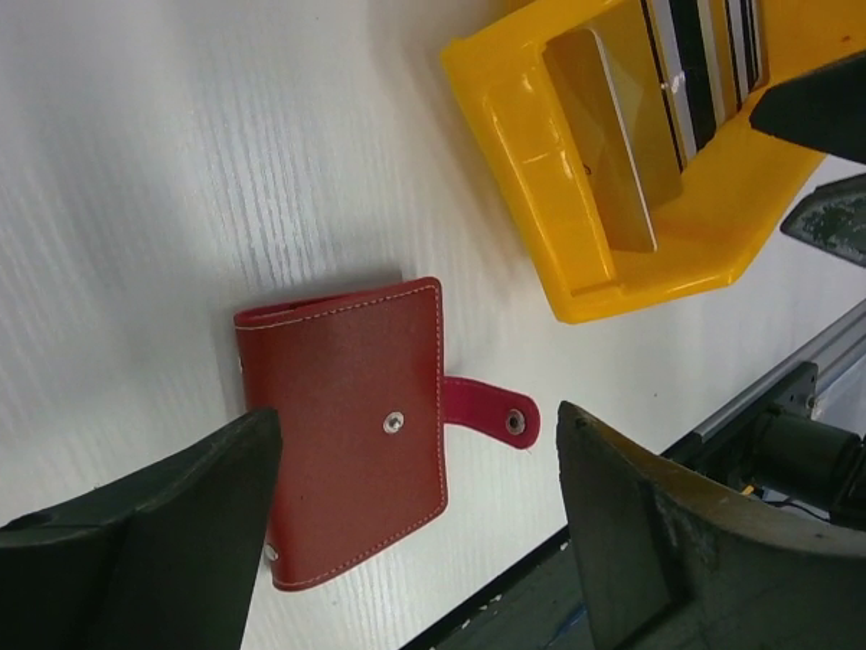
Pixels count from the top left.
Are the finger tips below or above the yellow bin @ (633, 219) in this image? In the image, the finger tips are below the yellow bin @ (633, 219).
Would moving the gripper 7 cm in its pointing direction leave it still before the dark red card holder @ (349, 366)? no
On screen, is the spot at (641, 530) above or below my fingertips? In the photo, the spot at (641, 530) is below the fingertips.
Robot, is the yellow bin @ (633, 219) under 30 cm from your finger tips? yes
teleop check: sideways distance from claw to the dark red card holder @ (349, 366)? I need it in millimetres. The lateral shift required before the jaws line up with the dark red card holder @ (349, 366) is 23 mm to the left.
